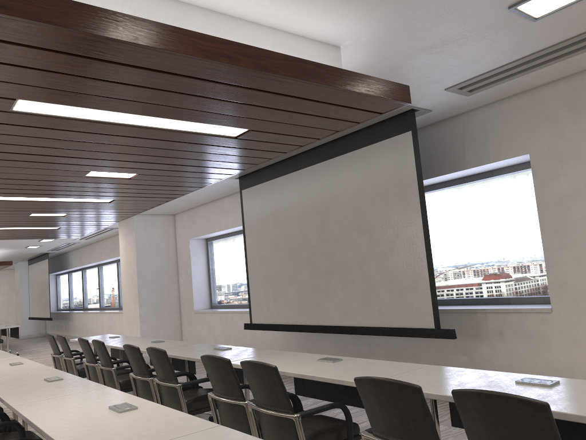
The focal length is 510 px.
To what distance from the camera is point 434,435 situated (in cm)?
208

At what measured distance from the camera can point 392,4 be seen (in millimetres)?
2978

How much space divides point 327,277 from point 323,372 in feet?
9.10

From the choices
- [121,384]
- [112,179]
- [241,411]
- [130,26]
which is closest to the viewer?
[130,26]

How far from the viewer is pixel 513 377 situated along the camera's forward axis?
2.63 meters

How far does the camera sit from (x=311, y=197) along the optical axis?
6.21 m

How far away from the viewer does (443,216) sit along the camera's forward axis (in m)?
5.95

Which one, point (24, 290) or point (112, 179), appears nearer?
point (112, 179)

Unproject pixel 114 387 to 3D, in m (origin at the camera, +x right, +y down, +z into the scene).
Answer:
(-1.86, 1.74, 5.27)

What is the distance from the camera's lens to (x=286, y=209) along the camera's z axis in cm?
660

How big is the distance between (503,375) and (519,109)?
9.80 ft

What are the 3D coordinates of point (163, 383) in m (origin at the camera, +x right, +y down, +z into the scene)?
(-1.05, 1.33, 4.12)

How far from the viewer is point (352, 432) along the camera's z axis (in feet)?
9.92

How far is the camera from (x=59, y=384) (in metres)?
3.67

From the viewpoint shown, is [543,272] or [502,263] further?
[502,263]

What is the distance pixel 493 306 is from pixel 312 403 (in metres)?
2.22

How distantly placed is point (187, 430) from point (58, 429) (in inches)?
27.1

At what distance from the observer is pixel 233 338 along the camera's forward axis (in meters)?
8.82

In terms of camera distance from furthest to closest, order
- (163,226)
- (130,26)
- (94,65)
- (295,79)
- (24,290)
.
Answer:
(24,290) > (163,226) > (295,79) > (94,65) > (130,26)

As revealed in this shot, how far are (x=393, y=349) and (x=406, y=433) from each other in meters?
3.95

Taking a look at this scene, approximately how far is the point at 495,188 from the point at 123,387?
14.6 feet

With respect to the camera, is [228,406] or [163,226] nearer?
[228,406]

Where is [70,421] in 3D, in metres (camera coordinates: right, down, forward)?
(-1.11, 1.01, 2.54)
